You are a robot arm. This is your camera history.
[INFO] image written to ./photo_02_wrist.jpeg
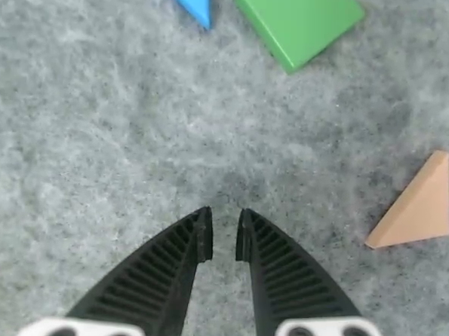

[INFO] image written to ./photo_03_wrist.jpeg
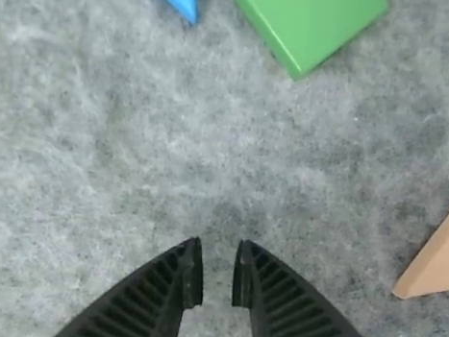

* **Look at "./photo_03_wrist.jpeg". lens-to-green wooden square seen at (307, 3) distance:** 12.8 centimetres
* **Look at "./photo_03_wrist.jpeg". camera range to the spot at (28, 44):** 13.0 centimetres
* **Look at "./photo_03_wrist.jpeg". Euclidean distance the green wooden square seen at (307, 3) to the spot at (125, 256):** 9.4 centimetres
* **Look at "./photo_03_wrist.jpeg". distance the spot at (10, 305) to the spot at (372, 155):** 12.2 centimetres
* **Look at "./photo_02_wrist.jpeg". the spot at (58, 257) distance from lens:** 13.4 centimetres
